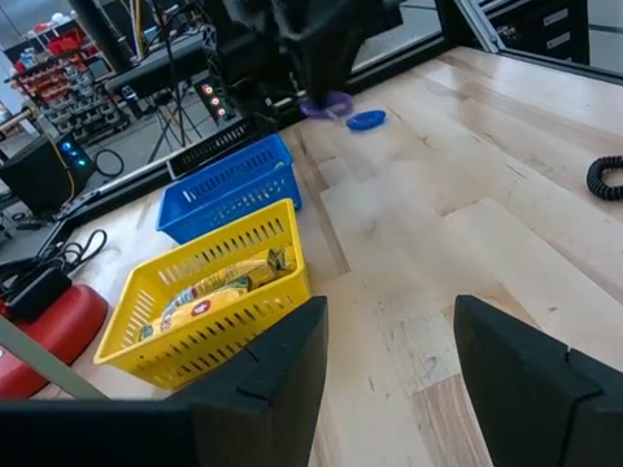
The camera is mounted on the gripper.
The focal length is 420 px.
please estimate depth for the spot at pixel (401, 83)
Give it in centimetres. 65.7 centimetres
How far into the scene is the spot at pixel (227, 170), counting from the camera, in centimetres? 52.3 centimetres
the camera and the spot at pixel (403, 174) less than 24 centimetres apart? no
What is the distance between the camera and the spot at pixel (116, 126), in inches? 223.4 inches
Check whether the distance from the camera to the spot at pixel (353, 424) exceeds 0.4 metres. no
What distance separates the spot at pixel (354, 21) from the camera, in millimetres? 355 millimetres
